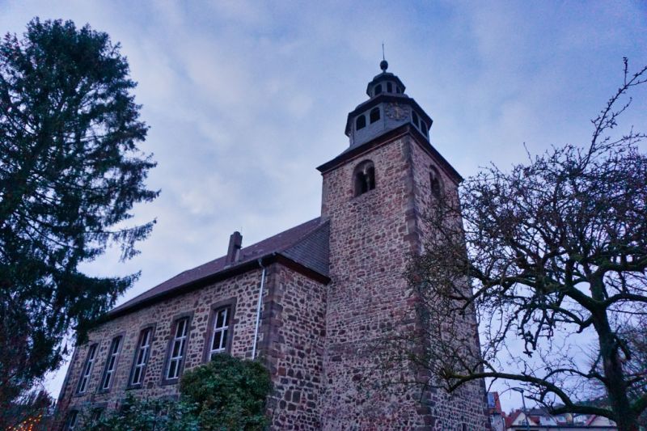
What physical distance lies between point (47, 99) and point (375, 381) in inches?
426

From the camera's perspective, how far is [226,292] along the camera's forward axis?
39.1 feet

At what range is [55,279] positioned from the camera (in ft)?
29.6

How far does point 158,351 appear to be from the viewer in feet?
42.6

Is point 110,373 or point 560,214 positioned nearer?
point 560,214

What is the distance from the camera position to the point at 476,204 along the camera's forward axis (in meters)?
6.38

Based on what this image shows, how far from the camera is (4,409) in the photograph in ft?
22.1

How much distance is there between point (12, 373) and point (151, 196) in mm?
5225

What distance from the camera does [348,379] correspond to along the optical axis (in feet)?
34.7

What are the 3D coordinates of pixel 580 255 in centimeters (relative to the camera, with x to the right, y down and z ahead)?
(343, 53, 519)

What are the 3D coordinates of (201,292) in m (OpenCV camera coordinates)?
(-4.01, 2.53, 12.80)

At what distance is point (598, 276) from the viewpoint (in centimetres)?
550

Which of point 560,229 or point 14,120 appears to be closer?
point 560,229

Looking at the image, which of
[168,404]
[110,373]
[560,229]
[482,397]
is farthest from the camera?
[110,373]

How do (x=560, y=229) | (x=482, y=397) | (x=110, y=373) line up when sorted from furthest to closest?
(x=110, y=373) → (x=482, y=397) → (x=560, y=229)

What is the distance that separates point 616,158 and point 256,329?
28.0 ft

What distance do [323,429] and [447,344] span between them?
5397 millimetres

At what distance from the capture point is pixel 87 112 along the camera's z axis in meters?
10.3

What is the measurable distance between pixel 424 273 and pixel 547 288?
229 centimetres

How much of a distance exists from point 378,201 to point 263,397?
6.85 m

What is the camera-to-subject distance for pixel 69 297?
30.0 ft

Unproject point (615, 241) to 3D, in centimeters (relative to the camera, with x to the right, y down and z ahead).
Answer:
(374, 33, 498)

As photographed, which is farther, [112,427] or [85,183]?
[85,183]
